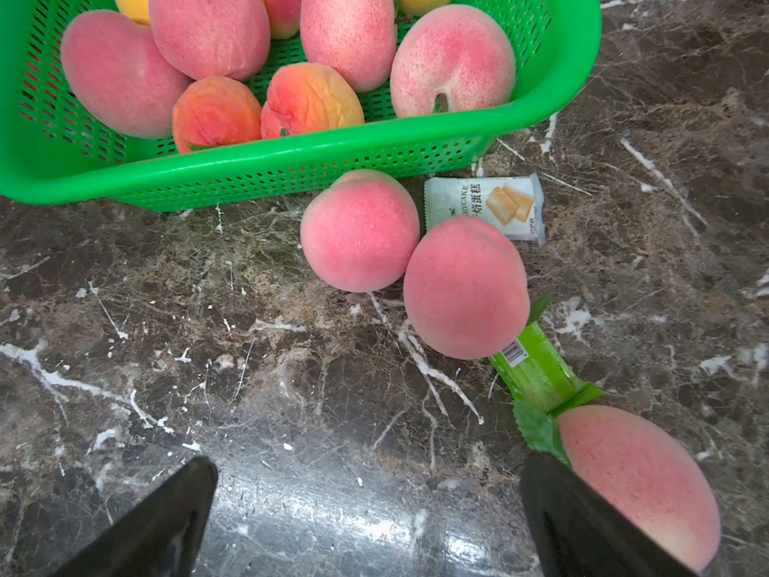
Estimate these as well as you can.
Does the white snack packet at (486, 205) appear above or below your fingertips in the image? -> Above
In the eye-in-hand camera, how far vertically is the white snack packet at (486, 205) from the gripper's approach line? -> Up by 3.0 cm
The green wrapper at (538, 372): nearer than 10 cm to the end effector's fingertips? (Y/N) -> N
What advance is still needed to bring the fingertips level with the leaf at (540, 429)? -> 7.4 cm
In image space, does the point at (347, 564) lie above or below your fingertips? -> Below
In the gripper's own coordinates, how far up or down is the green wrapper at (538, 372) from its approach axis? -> Down by 5.5 cm
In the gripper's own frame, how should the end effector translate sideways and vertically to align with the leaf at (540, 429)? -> Right by 9.9 cm, down by 6.8 cm
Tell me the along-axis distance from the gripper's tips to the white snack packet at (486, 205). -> 17.9 cm
